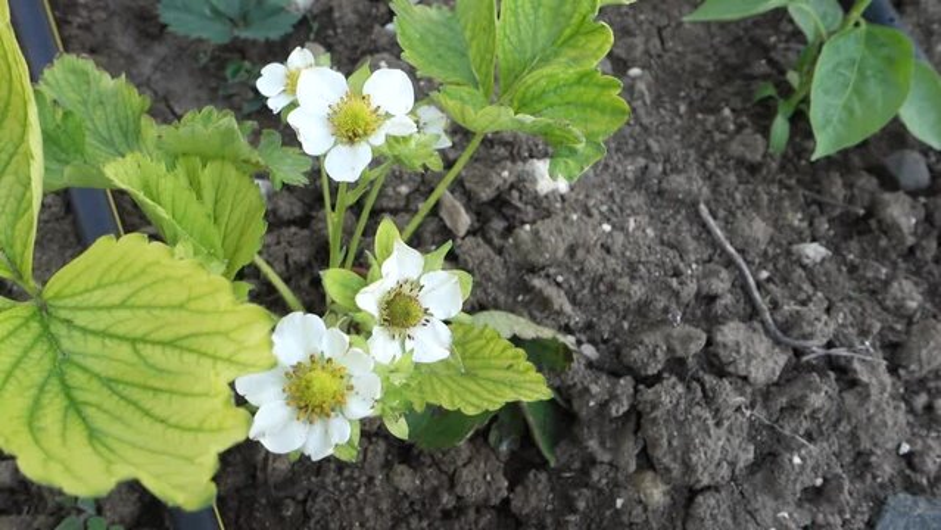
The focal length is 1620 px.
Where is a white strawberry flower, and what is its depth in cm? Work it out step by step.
Pixel: (309, 389)
Endpoints: (280, 452), (337, 330)
Size in the image = sqrt((337 - 280)^2 + (452 - 330)^2) = 135 px
Physical size ≈ 2.7 cm
Depth = focal length * physical size / size in the image = 1620 * 2.7 / 135 = 32.4 cm
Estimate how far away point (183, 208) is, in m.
0.328
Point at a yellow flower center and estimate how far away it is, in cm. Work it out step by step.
Pixel: (317, 389)
Endpoints: (290, 405), (345, 370)
Size in the image = sqrt((345 - 290)^2 + (405 - 370)^2) = 65 px
Physical size ≈ 1.3 cm
Depth = focal length * physical size / size in the image = 1620 * 1.3 / 65 = 32.4 cm
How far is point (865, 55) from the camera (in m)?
0.438
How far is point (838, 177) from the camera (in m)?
0.451
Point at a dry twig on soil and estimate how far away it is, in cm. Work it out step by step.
Pixel: (766, 314)
Endpoints: (698, 209), (884, 362)
Size in the image = sqrt((884 - 698)^2 + (362 - 209)^2) = 241 px
Physical size ≈ 6.1 cm
Depth = focal length * physical size / size in the image = 1620 * 6.1 / 241 = 41.0 cm
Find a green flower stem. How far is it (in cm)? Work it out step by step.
Pixel: (442, 186)
Endpoints: (402, 239), (482, 133)
Size in the image = sqrt((482 - 402)^2 + (239 - 133)^2) = 133 px
Physical size ≈ 3.1 cm
Depth = focal length * physical size / size in the image = 1620 * 3.1 / 133 = 37.8 cm
